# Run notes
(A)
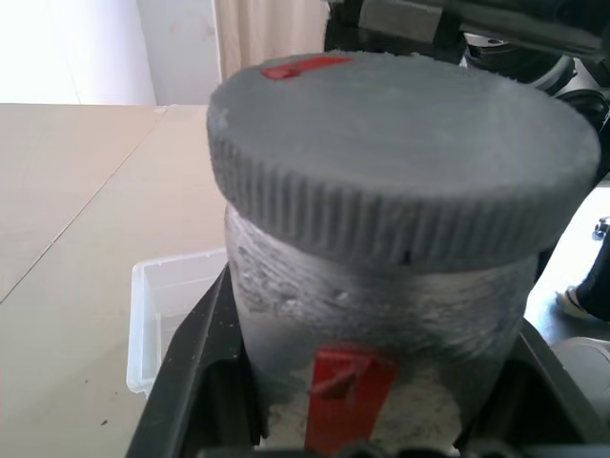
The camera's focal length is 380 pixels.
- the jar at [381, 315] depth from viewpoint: 6.2 centimeters
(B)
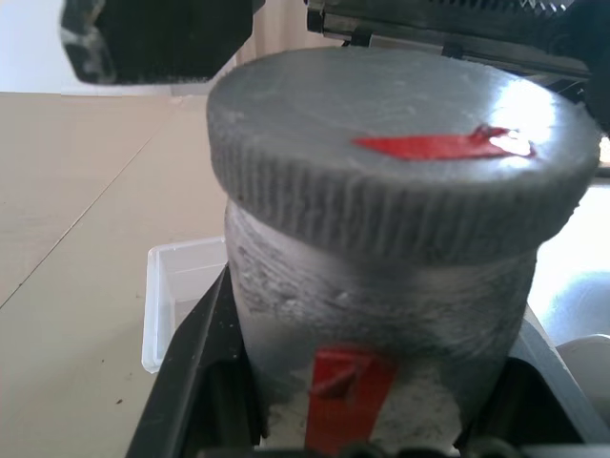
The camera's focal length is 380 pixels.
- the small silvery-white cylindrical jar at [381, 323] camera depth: 5.7 centimeters
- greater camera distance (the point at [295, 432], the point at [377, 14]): The point at [377, 14]
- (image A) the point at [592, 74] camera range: 24.2 centimeters
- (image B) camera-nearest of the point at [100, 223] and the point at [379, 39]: The point at [379, 39]
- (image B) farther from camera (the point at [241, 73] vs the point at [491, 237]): The point at [241, 73]
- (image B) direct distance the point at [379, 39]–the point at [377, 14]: 0.6 centimeters
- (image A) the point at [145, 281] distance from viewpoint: 25.8 centimeters
